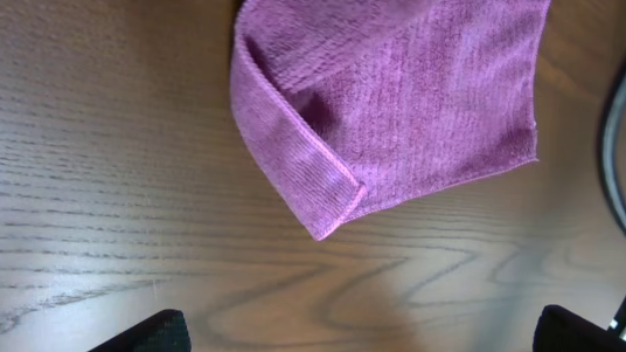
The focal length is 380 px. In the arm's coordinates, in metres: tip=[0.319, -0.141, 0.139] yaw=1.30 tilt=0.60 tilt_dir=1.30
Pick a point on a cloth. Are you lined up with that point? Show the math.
Cloth: at (381, 77)
Where the gripper would land, going straight down: (198, 151)
Offset right in the picture: about 0.118 m
Offset up in the picture: about 0.030 m
Picture right, in the arm's axes = (cos(yaw), sin(yaw)) = (cos(1.30), sin(1.30)) = (0.267, 0.964)
Picture up, in the arm's axes = (-sin(yaw), cos(yaw)) = (-0.964, 0.267)
Move = offset right * picture right + offset up * picture up = 0.118 * (0.267, 0.964) + 0.030 * (-0.964, 0.267) = (0.003, 0.122) m
Target = tip + move = (0.319, -0.141) + (0.003, 0.122) = (0.322, -0.019) m
Distance to move = sqrt(0.003^2 + 0.122^2) = 0.122 m
Lined up (within 0.02 m)? 0.122 >= 0.02, so no
